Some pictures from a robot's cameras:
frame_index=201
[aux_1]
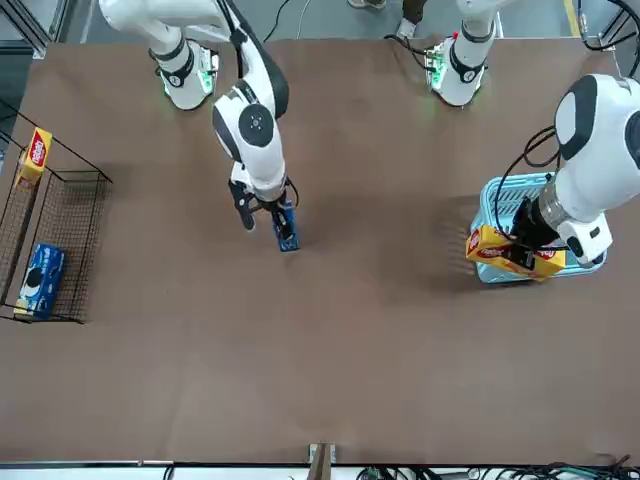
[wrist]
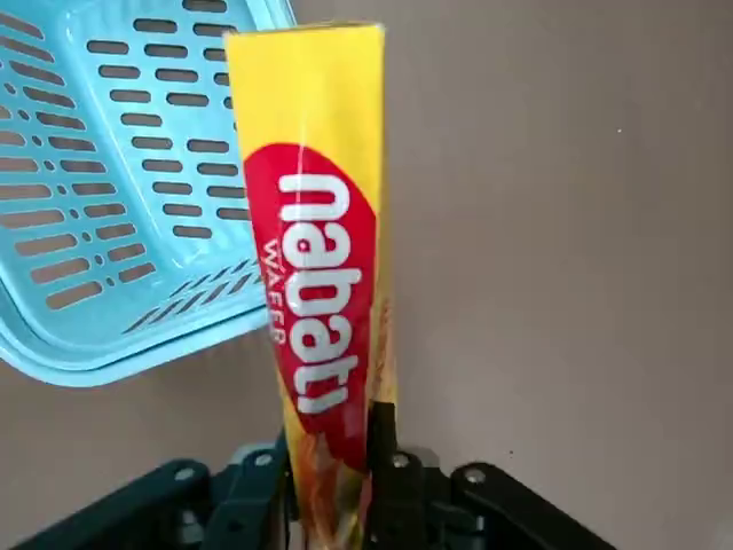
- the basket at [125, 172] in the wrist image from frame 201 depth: 40.8 centimeters
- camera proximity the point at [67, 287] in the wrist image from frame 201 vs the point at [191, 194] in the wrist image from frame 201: the point at [67, 287] in the wrist image from frame 201
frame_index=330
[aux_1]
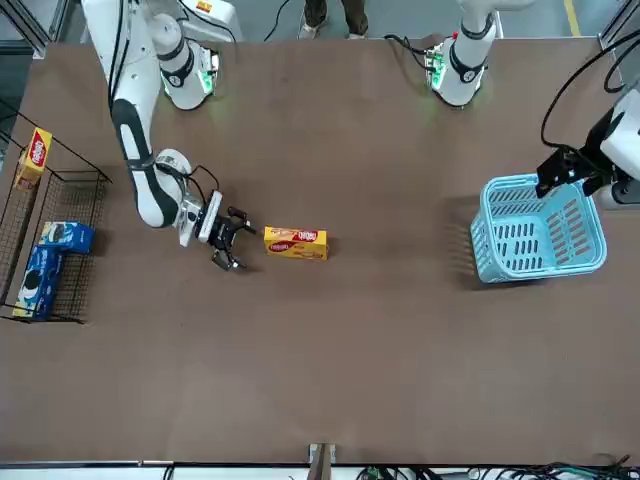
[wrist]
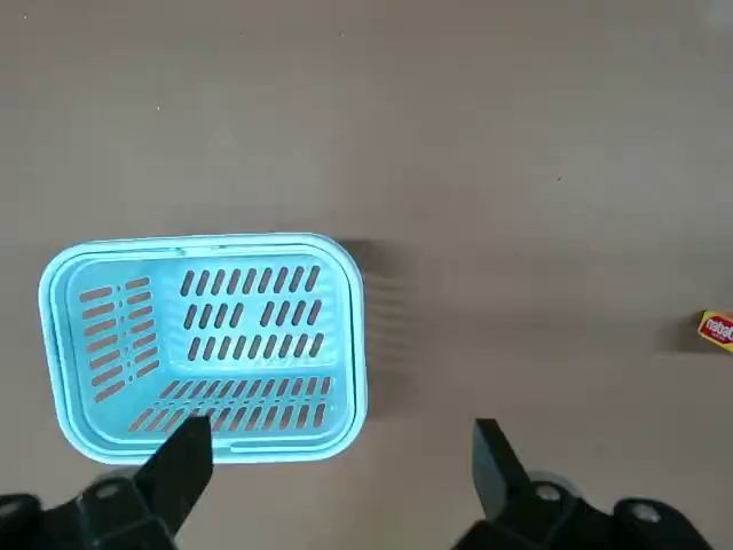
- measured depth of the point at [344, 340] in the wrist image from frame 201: 9.4 centimeters
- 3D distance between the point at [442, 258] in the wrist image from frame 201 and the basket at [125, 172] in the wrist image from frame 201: 30.7 centimeters
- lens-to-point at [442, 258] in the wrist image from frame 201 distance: 42.9 centimeters
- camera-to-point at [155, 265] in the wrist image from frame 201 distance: 41.1 centimeters
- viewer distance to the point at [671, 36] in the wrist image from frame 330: 55.5 centimeters
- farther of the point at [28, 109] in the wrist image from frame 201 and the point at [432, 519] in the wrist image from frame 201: the point at [28, 109] in the wrist image from frame 201
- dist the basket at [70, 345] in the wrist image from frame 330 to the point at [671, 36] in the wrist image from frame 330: 79.3 centimeters
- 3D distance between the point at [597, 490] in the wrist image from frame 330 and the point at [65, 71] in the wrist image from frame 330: 94.3 centimeters
